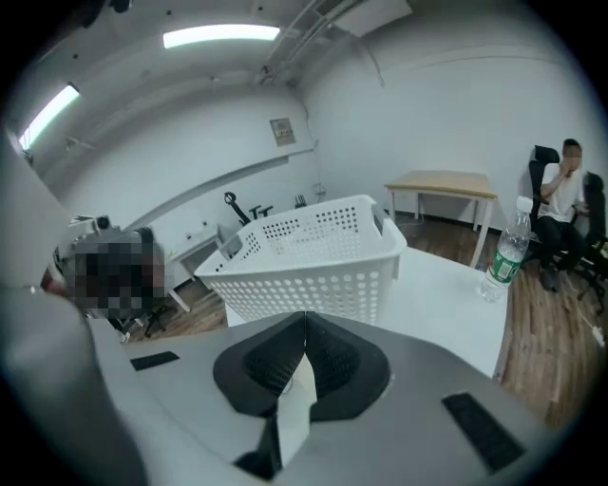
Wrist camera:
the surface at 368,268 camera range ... 0.15 metres.
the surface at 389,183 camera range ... 1.28 metres.
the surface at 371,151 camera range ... 2.04 metres.
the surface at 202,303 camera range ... 1.73 metres.
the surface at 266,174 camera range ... 2.60 metres.
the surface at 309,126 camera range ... 2.70 metres.
